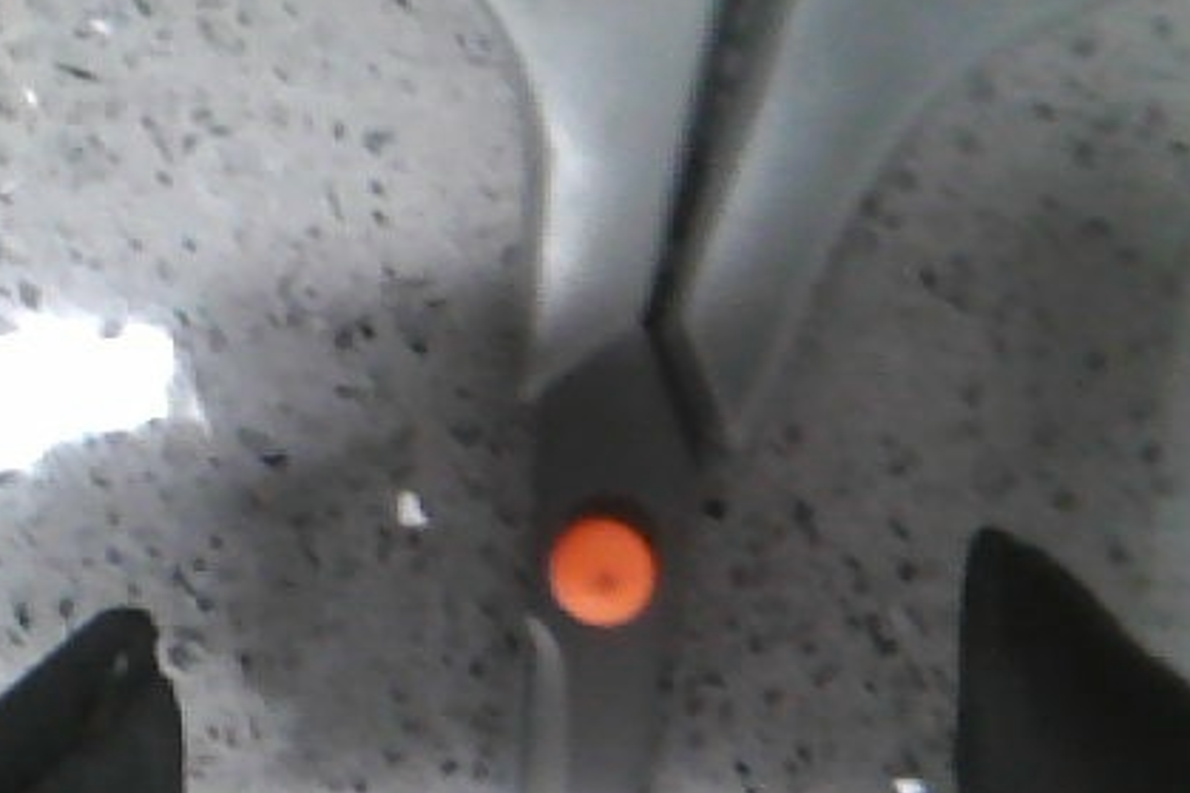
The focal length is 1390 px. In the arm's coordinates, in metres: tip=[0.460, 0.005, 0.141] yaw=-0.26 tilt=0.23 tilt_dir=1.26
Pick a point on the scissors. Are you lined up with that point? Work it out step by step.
Scissors: at (677, 268)
Spot straight below the gripper: (582, 624)
Offset right in the picture ≈ 0.010 m
Offset up in the picture ≈ 0.034 m
Picture right, in the arm's axes = (cos(yaw), sin(yaw)) = (cos(-0.26), sin(-0.26)) = (0.966, -0.257)
Picture up, in the arm's axes = (-sin(yaw), cos(yaw)) = (0.257, 0.966)
Move = offset right × picture right + offset up × picture up = 0.010 × (0.966, -0.257) + 0.034 × (0.257, 0.966) = (0.018, 0.030) m
New position = tip + move = (0.460, 0.005) + (0.018, 0.030) = (0.478, 0.035) m
Length of the move = √(0.018² + 0.030²) = 0.035 m
Lined up (within 0.02 m)? 0.035 ≥ 0.02, so no
